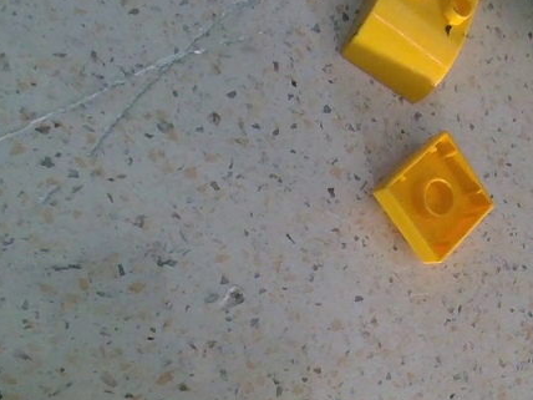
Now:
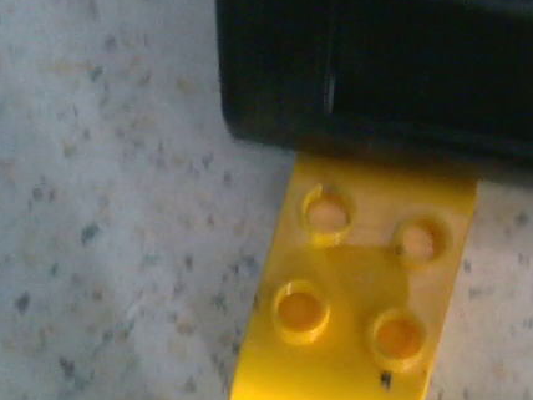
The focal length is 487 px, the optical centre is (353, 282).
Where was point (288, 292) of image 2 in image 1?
out of view
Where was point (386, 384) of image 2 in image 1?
[447, 32]
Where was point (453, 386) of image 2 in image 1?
[450, 81]
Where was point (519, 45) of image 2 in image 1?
out of view
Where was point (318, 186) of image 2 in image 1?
out of view
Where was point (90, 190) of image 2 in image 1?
out of view
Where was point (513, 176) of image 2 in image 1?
out of view
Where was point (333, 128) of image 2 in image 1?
out of view
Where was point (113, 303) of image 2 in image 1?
out of view
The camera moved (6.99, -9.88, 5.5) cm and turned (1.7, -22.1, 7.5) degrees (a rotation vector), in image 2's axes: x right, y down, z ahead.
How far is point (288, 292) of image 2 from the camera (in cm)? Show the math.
In image 1: out of view, so can't triangulate
Depth ≈ 7.8 cm
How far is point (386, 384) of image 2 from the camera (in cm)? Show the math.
In image 1: (447, 32)
Lens distortion: small
With the camera's turn undone = (447, 32) rotated by (-1.7, 22.1, -7.5) degrees = (625, -11)
Shift in y = -11 − 384 = -395 px
Pixels from centre = -11 − 282 = -293 px
Depth = (focal length × move down − pixels from centre × move ahead) / shift = (487 × (-9.88) − (-293) × 5.5) / (-395) = (-4811.56 − (-1611.5)) / (-395) = -3200.06 / (-395) = 8.1 cm
